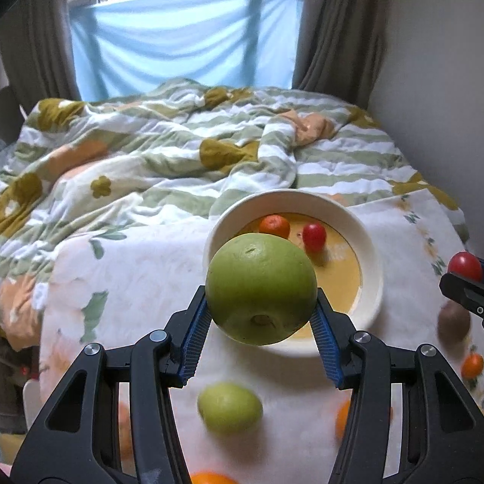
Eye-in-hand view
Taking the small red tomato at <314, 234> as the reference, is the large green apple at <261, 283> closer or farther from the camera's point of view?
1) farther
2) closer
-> 2
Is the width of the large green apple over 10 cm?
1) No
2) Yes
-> 1
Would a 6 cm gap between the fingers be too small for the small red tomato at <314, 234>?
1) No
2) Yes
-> 1
